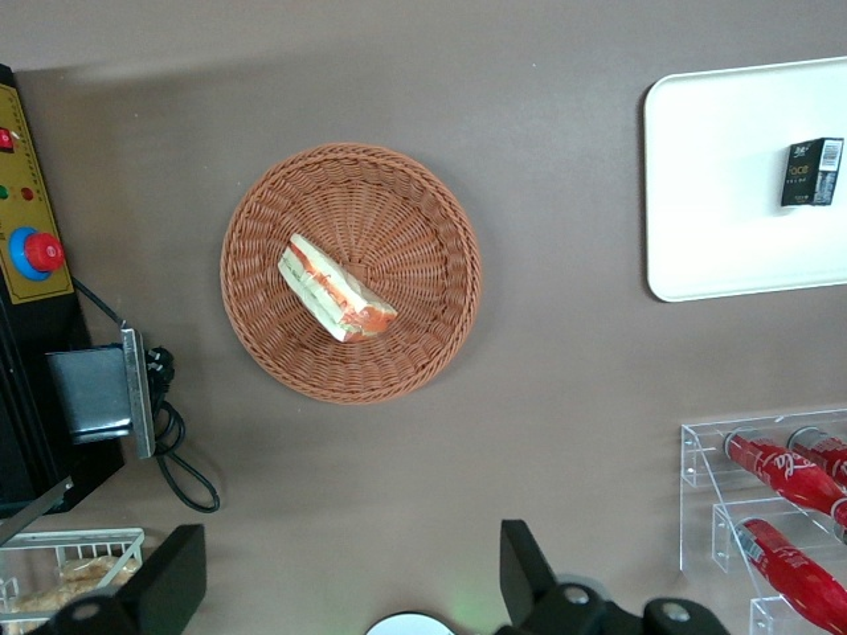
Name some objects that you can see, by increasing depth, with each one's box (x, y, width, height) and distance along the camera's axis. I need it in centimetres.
1. red bottle: [736, 519, 111, 116]; 52.0 cm
2. wrapped sandwich: [278, 234, 119, 107]; 52.5 cm
3. black machine: [0, 65, 123, 452]; 56.3 cm
4. small black box: [781, 138, 63, 68]; 57.5 cm
5. red bottle: [724, 429, 123, 98]; 58.0 cm
6. white tray: [645, 57, 202, 245]; 60.8 cm
7. round wicker basket: [221, 144, 261, 259]; 60.9 cm
8. packaged bread: [60, 556, 80, 30]; 66.5 cm
9. clear acrylic rack: [679, 410, 168, 225]; 70.0 cm
10. white wire basket: [0, 528, 144, 107]; 70.1 cm

